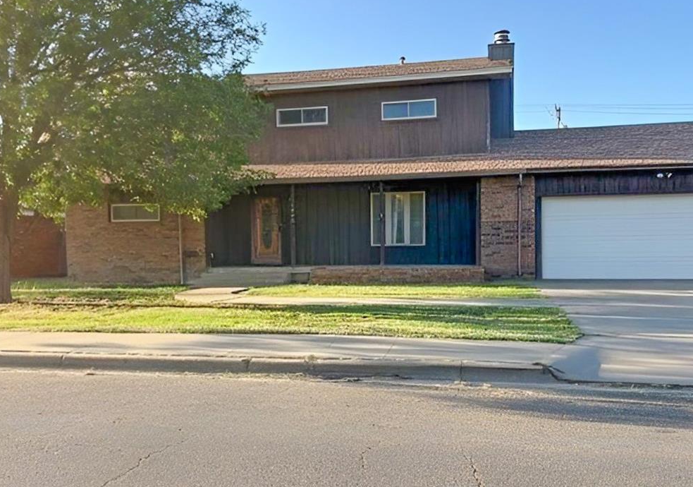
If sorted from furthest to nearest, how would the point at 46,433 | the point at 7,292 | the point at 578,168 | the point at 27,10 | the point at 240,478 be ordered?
the point at 578,168 → the point at 7,292 → the point at 27,10 → the point at 46,433 → the point at 240,478

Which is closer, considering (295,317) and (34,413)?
(34,413)

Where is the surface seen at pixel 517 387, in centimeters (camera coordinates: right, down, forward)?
(177, 149, 545)

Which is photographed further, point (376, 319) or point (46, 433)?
point (376, 319)

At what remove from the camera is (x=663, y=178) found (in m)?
13.5

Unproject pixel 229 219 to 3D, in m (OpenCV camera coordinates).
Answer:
(-3.71, -0.77, 16.60)

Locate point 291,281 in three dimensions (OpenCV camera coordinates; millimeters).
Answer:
(-1549, 1061, 14759)

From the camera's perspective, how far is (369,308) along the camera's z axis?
9.88 meters

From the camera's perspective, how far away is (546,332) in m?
7.40

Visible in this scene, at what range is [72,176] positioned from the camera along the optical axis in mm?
10462

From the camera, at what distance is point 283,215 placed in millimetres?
16280

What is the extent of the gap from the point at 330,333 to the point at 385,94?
10.8m

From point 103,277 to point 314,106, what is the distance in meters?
8.53

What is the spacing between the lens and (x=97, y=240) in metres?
16.3

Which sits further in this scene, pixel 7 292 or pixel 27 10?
pixel 7 292

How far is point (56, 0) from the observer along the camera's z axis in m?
8.49

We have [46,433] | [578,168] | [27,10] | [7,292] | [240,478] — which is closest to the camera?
[240,478]

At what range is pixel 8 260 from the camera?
11.5m

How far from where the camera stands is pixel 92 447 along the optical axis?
13.0 feet

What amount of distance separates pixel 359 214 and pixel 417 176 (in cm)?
250

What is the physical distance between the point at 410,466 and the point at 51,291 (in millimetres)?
12669

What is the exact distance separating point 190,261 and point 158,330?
8.17m

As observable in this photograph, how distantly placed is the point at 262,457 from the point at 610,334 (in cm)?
568
